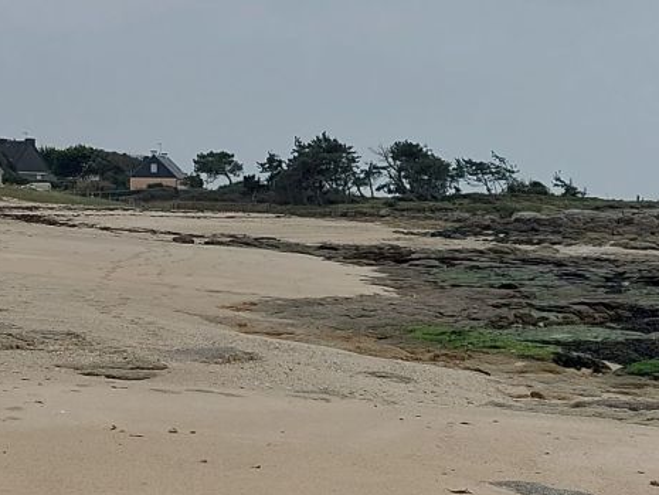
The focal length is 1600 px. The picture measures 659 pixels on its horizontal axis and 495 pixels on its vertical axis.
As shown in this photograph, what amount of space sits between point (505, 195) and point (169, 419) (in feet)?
207

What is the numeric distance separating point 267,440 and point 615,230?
3960 cm

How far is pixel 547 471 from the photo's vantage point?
245 inches

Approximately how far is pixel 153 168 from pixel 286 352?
231ft

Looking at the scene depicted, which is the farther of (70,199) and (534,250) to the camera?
(70,199)

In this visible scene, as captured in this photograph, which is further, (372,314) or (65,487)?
(372,314)

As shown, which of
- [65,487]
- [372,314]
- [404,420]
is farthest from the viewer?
[372,314]

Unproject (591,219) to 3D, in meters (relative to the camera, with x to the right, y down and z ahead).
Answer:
(8.25, -0.89, 49.56)

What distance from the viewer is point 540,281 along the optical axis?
21.9 m

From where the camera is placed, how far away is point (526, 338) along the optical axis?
1399 cm

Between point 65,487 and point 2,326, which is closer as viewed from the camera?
point 65,487

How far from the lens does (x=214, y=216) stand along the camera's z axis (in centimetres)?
4563

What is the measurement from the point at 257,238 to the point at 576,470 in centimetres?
2559

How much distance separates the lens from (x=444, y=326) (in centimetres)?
1486

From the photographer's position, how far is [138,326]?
1183cm

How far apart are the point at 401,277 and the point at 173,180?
58.8 m

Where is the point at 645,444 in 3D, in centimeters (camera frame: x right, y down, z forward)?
(145, 90, 719)

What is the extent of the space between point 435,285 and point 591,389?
983 cm

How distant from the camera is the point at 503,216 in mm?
53626

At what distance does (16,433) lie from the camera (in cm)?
647

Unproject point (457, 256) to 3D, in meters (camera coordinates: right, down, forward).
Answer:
(2.27, 0.15, 28.06)

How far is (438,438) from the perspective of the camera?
22.7 feet

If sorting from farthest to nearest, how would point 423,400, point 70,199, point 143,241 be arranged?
point 70,199 → point 143,241 → point 423,400
